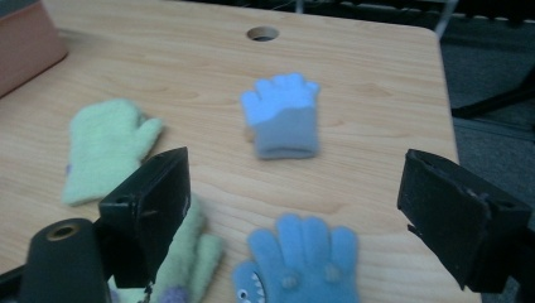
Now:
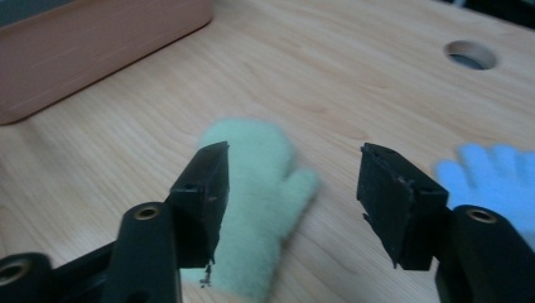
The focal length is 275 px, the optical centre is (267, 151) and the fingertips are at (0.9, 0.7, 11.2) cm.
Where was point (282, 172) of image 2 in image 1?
[133, 123]
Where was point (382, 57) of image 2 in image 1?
[205, 48]
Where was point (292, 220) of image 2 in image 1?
[145, 147]
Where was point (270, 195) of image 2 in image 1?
[127, 138]
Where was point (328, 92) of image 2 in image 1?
[168, 77]
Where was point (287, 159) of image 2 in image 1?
[135, 115]
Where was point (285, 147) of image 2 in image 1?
[133, 108]
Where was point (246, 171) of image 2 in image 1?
[108, 130]
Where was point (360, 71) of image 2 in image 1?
[190, 60]
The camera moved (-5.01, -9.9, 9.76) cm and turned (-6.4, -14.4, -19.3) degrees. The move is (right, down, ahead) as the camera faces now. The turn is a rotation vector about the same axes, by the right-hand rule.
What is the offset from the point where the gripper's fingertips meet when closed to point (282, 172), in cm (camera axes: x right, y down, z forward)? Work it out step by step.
In image 1: (133, 123)
Lens distortion: small
Corrected for the turn = (133, 123) rotated by (6.4, 14.4, 19.3) degrees = (228, 66)
Disparity in y = 66 - 172 = -106 px
Pixels from centre = 66 - 151 = -85 px
Depth = (focal length × move down - pixels from centre × move ahead) / disparity = (275 × (-9.9) - (-85) × 9.76) / (-106) = (-2722.5 - (-829.6)) / (-106) = -1892.9 / (-106) = 17.9 cm
Right of the camera = (x - centre x) × depth / focal length = (282 - 267) × 17.9 / 275 = 1.0 cm
Down from the camera = (y - centre y) × depth / focal length = (172 - 151) × 17.9 / 275 = 1.4 cm
Offset = (right, down, depth) - fingertips = (1.0, 1.4, 17.9) - (0.9, 0.7, 11.2) = (0.1, 0.7, 6.7) cm
Between the fingers? no
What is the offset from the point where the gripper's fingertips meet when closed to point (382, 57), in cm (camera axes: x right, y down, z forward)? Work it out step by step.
In image 1: (205, 48)
Lens distortion: small
Corrected for the turn = (205, 48) rotated by (6.4, 14.4, 19.3) degrees = (317, 9)
Disparity in x = 317 - 382 = -65 px
Pixels from centre = 317 - 267 = 50 px
Depth = (focal length × move right - pixels from centre × move ahead) / disparity = (275 × (-5.01) - 50 × 9.76) / (-65) = (-1377.75 - 488) / (-65) = -1865.75 / (-65) = 28.7 cm
Right of the camera ≈ 12.2 cm
Down from the camera ≈ -9.9 cm
Offset = (right, down, depth) - fingertips = (12.2, -9.9, 28.7) - (0.9, 0.7, 11.2) = (11.3, -10.6, 17.5) cm
Between the fingers? no
